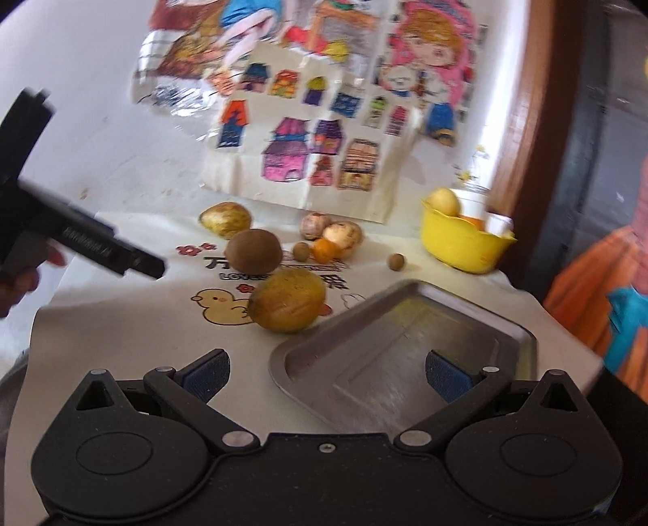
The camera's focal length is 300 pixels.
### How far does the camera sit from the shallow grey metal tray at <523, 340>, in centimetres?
36.8

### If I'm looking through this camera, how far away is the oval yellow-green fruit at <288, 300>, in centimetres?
26.8

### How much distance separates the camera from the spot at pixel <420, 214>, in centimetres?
63.3

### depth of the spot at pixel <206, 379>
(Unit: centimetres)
10.0

